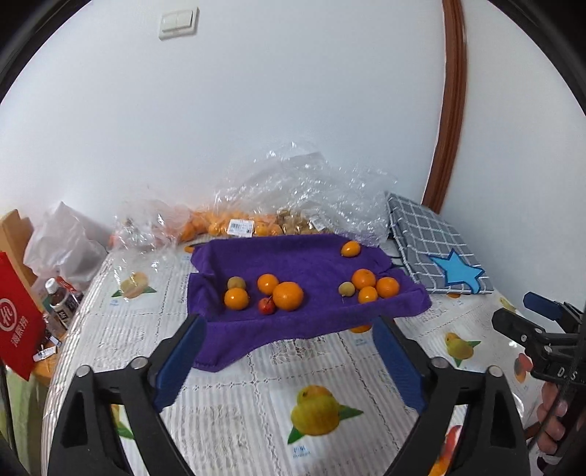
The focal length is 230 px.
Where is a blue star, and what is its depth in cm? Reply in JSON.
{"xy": [458, 273], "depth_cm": 39.6}
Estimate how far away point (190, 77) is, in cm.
35.5
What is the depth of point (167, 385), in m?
0.063
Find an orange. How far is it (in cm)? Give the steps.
Pixel: (288, 294)
Endpoints: (273, 292), (302, 299)
Apparent span = √((302 - 273)² + (299 - 292)²) = 30 px
True span ≈ 4.2 cm
Distance from the camera = focal length × true span / apparent span = 230 × 4.2 / 30 = 32.2 cm
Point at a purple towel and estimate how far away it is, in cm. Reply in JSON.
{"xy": [308, 260], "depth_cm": 43.6}
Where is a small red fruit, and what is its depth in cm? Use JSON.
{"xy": [267, 306], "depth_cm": 30.2}
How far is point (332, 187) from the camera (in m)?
0.492
